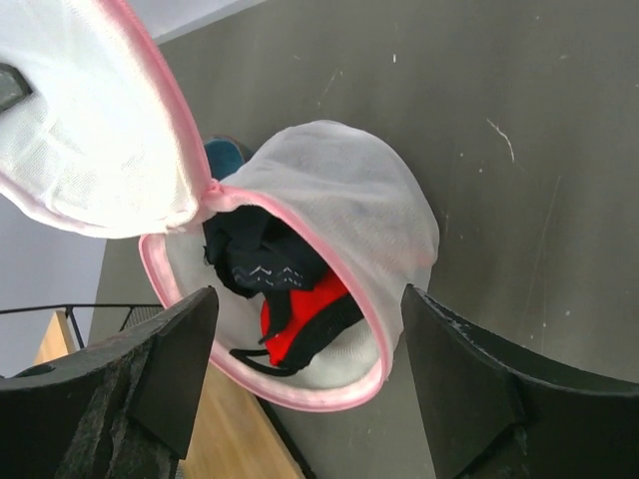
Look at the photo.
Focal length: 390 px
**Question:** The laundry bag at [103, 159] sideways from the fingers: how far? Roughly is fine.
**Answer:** 0.10 meters left

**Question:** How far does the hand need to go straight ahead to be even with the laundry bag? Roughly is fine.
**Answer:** Approximately 0.08 meters

